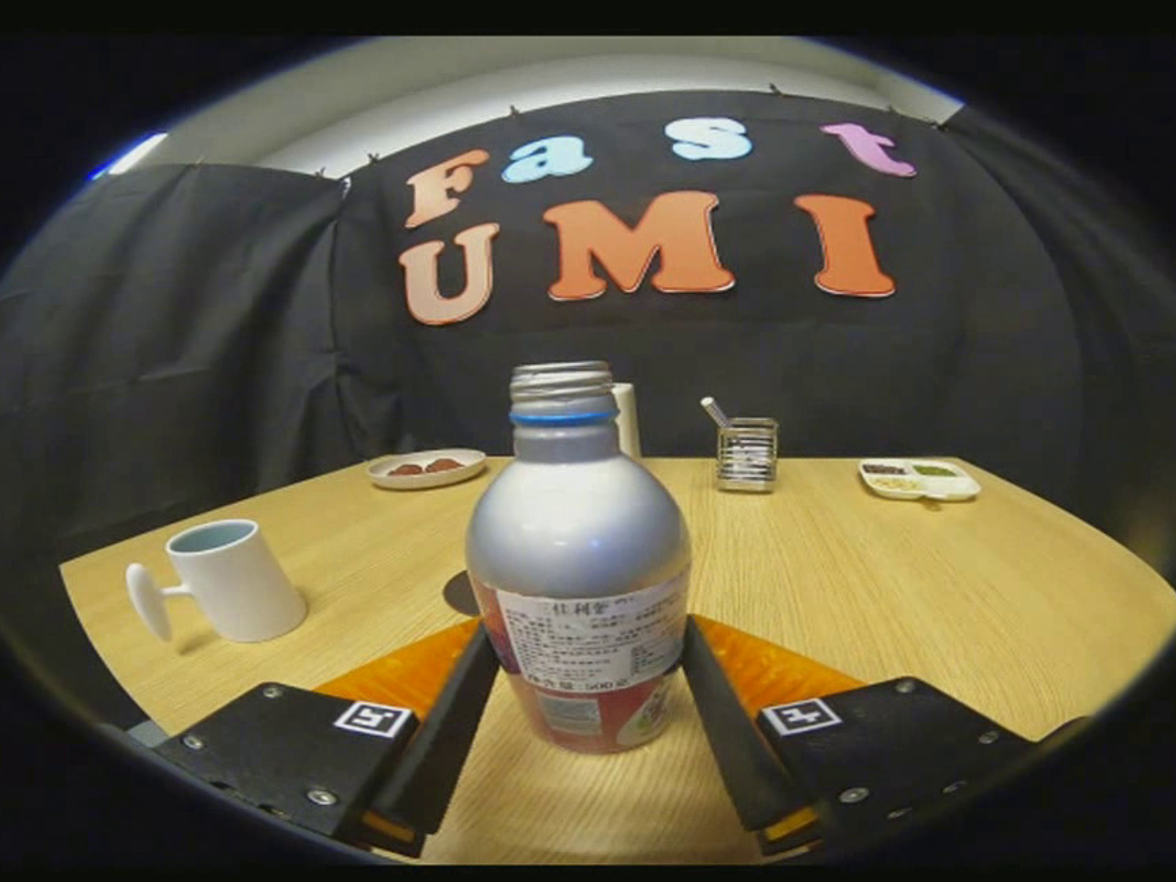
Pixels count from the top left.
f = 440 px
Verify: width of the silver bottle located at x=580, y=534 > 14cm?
No
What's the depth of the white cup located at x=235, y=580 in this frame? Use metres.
Approximately 0.218m
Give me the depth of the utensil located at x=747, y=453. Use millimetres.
Approximately 530mm
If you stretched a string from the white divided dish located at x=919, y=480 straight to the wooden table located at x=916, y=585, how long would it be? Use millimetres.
Approximately 294mm
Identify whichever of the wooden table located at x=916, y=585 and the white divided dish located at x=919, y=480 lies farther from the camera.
The white divided dish
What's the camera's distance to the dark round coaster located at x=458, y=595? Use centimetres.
Approximately 33.2cm
